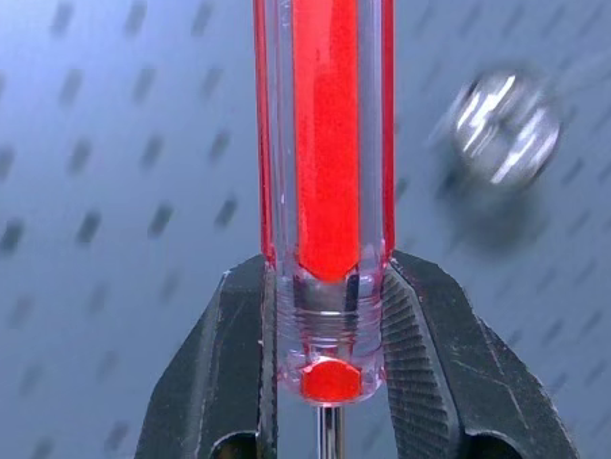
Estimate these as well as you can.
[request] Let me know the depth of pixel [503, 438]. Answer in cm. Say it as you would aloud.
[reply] Six centimetres.
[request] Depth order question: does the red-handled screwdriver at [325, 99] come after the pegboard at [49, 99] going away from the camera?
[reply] No.
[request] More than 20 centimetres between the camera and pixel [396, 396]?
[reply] No.
